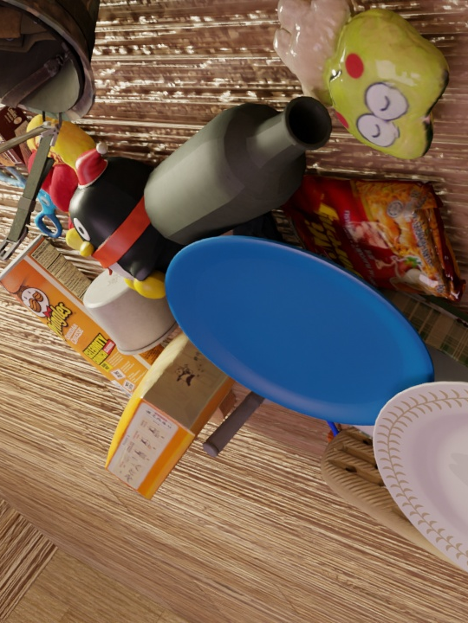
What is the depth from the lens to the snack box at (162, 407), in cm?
83.5
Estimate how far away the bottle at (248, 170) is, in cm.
54.3
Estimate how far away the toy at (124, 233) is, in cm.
66.3
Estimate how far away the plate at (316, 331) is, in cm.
62.3
